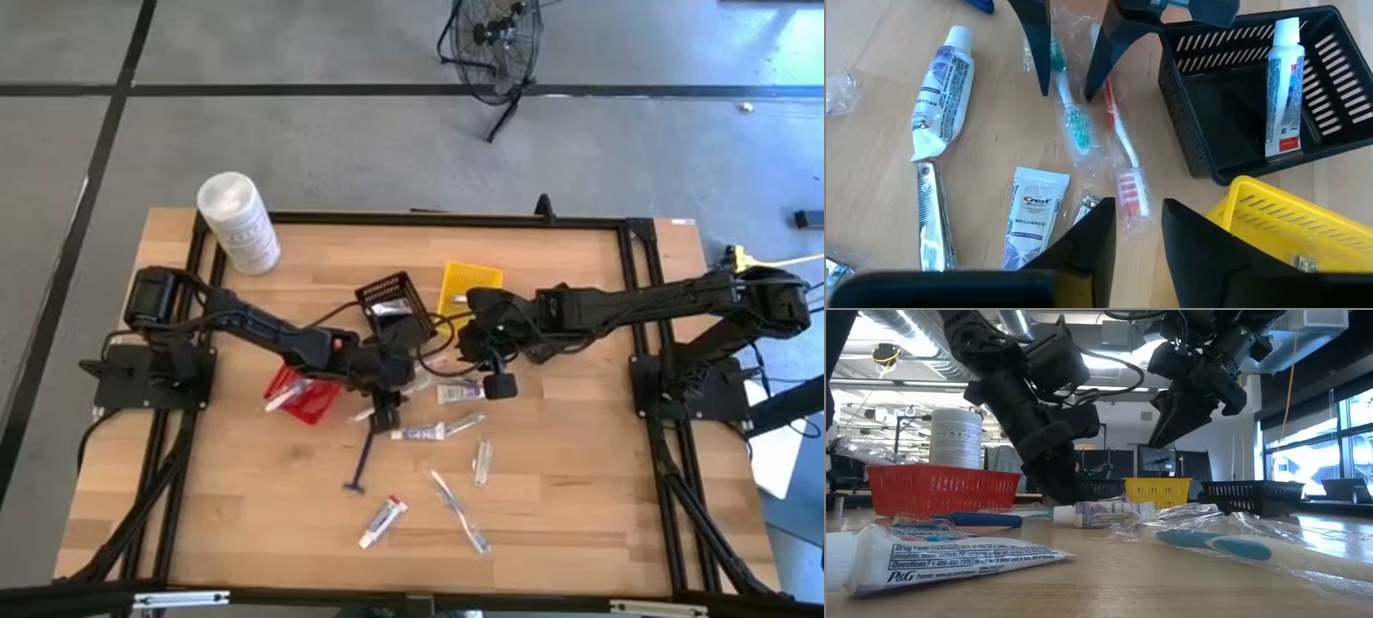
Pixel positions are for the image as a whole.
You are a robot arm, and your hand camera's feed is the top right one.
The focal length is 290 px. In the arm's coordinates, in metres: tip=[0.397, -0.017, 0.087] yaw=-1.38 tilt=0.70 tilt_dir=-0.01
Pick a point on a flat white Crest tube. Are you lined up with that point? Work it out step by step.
Flat white Crest tube: at (1033, 213)
Going straight down, the gripper lands at: (1106, 233)
Offset right in the picture ≈ -0.049 m
Offset up in the picture ≈ 0.010 m
Picture right, in the arm's axes = (cos(yaw), sin(yaw)) = (cos(-1.38), sin(-1.38)) = (0.190, -0.982)
Picture up, in the arm's axes = (-sin(yaw), cos(yaw)) = (0.982, 0.190)
Move = offset right · picture right + offset up · picture up = -0.049 · (0.190, -0.982) + 0.010 · (0.982, 0.190) = (0.001, 0.050) m
New position = tip + move = (0.397, -0.017) + (0.001, 0.050) = (0.398, 0.033) m
Length of the move = √(0.001² + 0.050²) = 0.050 m
Lined up (within 0.02 m)? 0.050 ≥ 0.02, so no
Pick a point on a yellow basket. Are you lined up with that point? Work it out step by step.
Yellow basket: at (1297, 236)
Going straight down, the gripper lands at: (1106, 233)
Offset right in the picture ≈ 0.129 m
Offset up in the picture ≈ -0.002 m
Picture right, in the arm's axes = (cos(yaw), sin(yaw)) = (cos(-1.38), sin(-1.38)) = (0.190, -0.982)
Picture up, in the arm's axes = (-sin(yaw), cos(yaw)) = (0.982, 0.190)
Move = offset right · picture right + offset up · picture up = 0.129 · (0.190, -0.982) + (-0.002) · (0.982, 0.190) = (0.023, -0.127) m
New position = tip + move = (0.397, -0.017) + (0.023, -0.127) = (0.420, -0.144) m
Length of the move = √(0.023² + (-0.127)²) = 0.129 m
Lined up (within 0.02 m)? 0.129 ≥ 0.02, so no
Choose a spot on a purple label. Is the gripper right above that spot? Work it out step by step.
Purple label: at (944, 86)
Going straight down, the gripper lands at: (1106, 233)
Offset right in the picture ≈ -0.110 m
Offset up in the picture ≈ 0.089 m
Picture right, in the arm's axes = (cos(yaw), sin(yaw)) = (cos(-1.38), sin(-1.38)) = (0.190, -0.982)
Picture up, in the arm's axes = (-sin(yaw), cos(yaw)) = (0.982, 0.190)
Move = offset right · picture right + offset up · picture up = -0.110 · (0.190, -0.982) + 0.089 · (0.982, 0.190) = (0.066, 0.125) m
New position = tip + move = (0.397, -0.017) + (0.066, 0.125) = (0.463, 0.108) m
Length of the move = √(0.066² + 0.125²) = 0.141 m
Lined up (within 0.02 m)? 0.141 ≥ 0.02, so no
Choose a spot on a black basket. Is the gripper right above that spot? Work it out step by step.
Black basket: at (1333, 108)
Going straight down, the gripper lands at: (1106, 233)
Offset right in the picture ≈ 0.183 m
Offset up in the picture ≈ 0.100 m
Picture right, in the arm's axes = (cos(yaw), sin(yaw)) = (cos(-1.38), sin(-1.38)) = (0.190, -0.982)
Picture up, in the arm's axes = (-sin(yaw), cos(yaw)) = (0.982, 0.190)
Move = offset right · picture right + offset up · picture up = 0.183 · (0.190, -0.982) + 0.100 · (0.982, 0.190) = (0.133, -0.161) m
New position = tip + move = (0.397, -0.017) + (0.133, -0.161) = (0.530, -0.178) m
Length of the move = √(0.133² + (-0.161)²) = 0.209 m
Lined up (within 0.02 m)? 0.209 ≥ 0.02, so no
